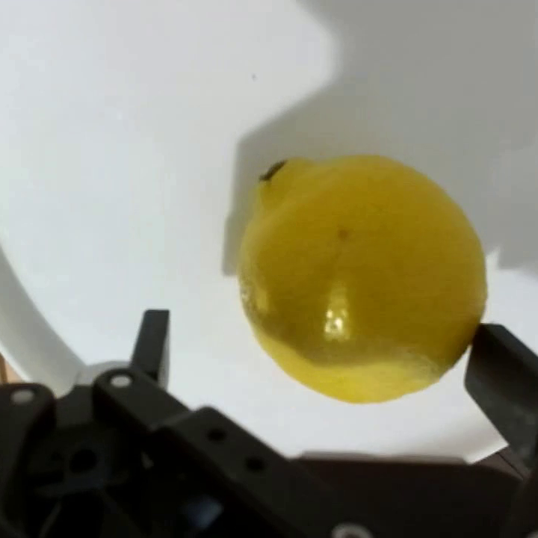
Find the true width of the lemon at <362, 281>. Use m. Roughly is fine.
Roughly 0.07 m.

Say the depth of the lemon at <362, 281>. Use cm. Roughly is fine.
Looks like 14 cm.

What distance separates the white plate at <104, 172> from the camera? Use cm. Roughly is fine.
Its depth is about 17 cm.

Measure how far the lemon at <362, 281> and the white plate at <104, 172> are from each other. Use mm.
Approximately 89 mm.

